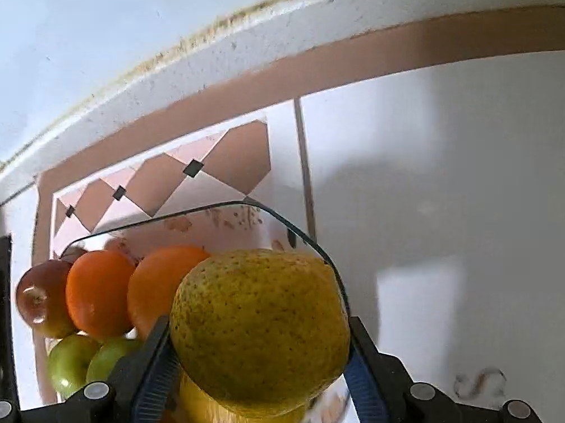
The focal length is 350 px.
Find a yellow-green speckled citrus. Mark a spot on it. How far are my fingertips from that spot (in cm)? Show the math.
Where the fingertips would meet: at (260, 330), depth ≈ 12.9 cm
Yellow-green speckled citrus: at (258, 322), depth ≈ 8.3 cm
Forward = object depth - fingertip depth = 8.3 - 12.9 = -4.6 cm
Right of the fingertips ≈ -0.1 cm
Down from the fingertips ≈ -1.5 cm
Straight-line distance = sqrt(forward^2 + right^2 + down^2) = sqrt((-4.6)^2 + (-0.1)^2 + (-1.5)^2) = 4.8 cm
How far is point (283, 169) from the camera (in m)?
0.209
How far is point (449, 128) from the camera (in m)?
0.163
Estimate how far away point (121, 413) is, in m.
0.068
